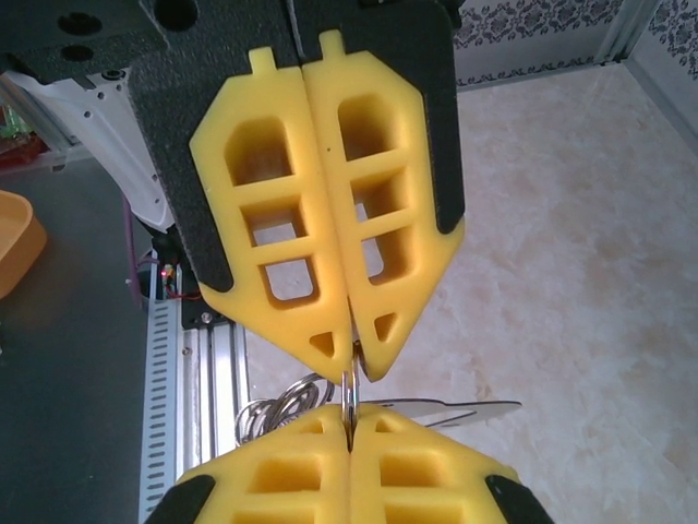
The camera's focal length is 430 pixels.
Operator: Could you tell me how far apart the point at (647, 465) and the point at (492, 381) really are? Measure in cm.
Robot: Approx. 17.6 cm
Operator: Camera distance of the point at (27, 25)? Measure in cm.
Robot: Approx. 7.3 cm
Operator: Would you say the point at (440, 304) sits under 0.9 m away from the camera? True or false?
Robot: True
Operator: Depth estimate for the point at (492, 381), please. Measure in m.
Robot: Approx. 0.507 m
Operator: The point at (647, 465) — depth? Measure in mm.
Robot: Approx. 453 mm
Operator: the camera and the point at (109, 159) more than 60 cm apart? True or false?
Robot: False
